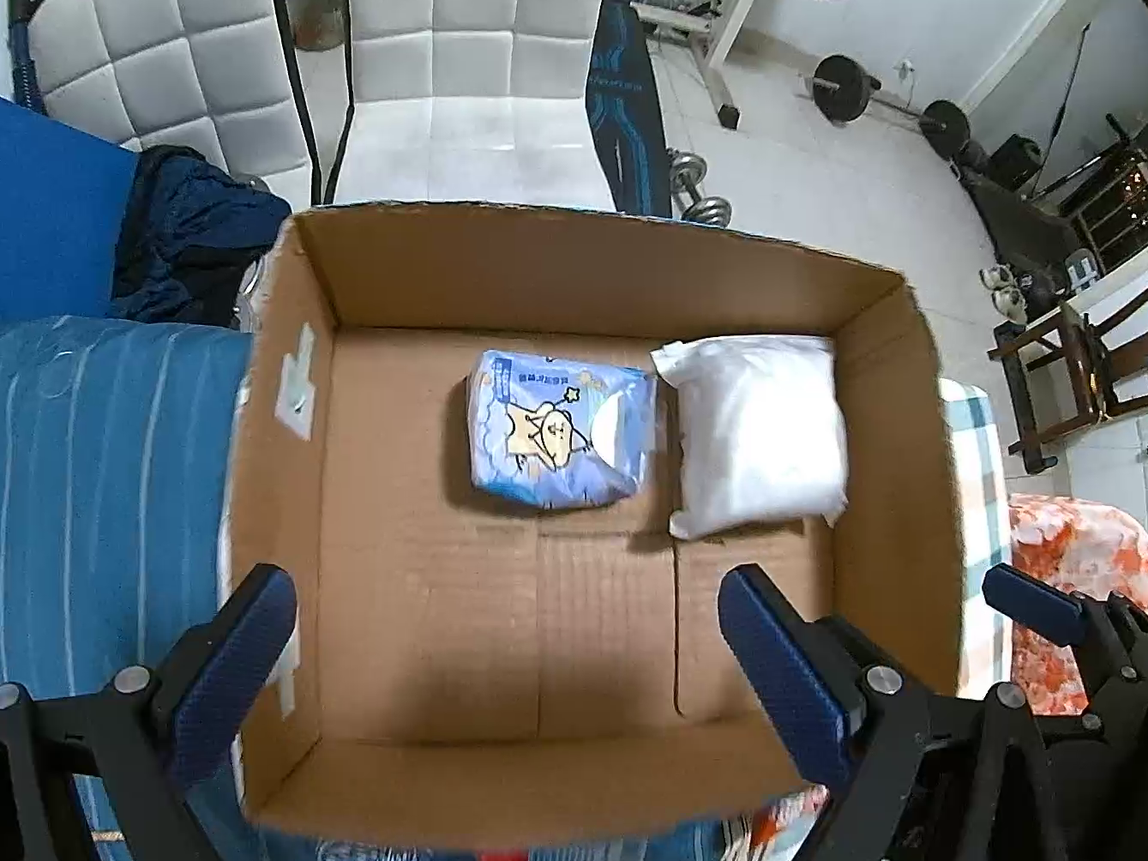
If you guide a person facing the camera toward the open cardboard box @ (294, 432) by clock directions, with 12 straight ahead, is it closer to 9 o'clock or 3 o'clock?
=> 3 o'clock.
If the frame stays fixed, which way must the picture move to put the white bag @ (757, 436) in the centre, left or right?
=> Left.
